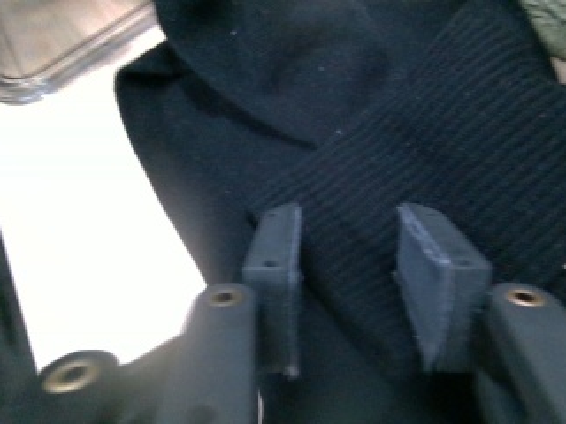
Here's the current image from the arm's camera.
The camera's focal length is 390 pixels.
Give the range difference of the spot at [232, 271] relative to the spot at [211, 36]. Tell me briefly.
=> -5.3 cm.
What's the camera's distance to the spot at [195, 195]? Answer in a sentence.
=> The depth is 12.6 cm.
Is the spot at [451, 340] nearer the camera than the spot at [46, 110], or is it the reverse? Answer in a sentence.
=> The nearer one is the spot at [451, 340].
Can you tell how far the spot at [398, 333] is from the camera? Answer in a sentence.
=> It's about 8.4 cm away.
